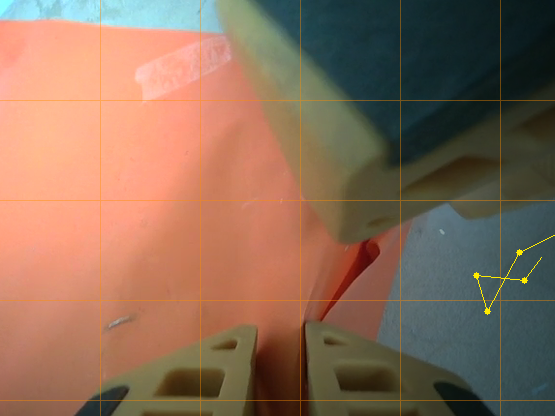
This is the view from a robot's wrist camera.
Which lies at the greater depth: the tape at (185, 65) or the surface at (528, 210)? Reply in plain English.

My answer is the tape at (185, 65).

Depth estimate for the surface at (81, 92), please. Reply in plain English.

The camera is 6.7in from the surface at (81, 92).

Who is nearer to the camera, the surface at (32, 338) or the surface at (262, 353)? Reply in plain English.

The surface at (262, 353) is nearer the lens.

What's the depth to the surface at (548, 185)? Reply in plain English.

It's roughly 2.9in from the lens.

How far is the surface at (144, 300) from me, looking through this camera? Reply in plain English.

Somewhere near 5.2in.

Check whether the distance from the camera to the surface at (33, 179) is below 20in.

yes

